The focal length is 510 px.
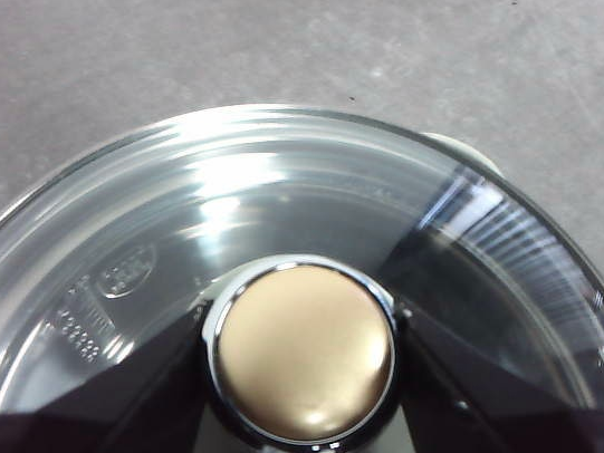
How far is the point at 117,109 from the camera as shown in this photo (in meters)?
0.41

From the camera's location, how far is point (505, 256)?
0.607 ft

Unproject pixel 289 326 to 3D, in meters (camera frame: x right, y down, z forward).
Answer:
(-0.003, 0.021, 0.105)

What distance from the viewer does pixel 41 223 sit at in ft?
0.58

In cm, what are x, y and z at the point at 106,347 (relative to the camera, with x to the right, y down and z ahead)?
(-7.0, 4.3, 18.3)

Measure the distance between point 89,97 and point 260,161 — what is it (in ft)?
0.90

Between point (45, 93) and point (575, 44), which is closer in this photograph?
point (45, 93)

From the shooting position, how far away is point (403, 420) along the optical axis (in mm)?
122

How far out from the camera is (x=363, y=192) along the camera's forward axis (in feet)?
0.65

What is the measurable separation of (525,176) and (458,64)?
5.10 inches

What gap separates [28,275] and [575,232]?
35.2 cm

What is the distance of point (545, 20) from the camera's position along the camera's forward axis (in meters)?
0.50

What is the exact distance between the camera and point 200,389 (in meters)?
0.11

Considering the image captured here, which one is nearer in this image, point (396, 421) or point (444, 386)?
point (444, 386)

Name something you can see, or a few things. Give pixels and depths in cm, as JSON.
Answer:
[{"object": "lid", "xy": [159, 257], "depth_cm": 19.1}]

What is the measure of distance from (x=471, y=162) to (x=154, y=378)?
5.97 inches

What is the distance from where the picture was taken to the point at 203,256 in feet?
0.64

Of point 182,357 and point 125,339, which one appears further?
point 125,339
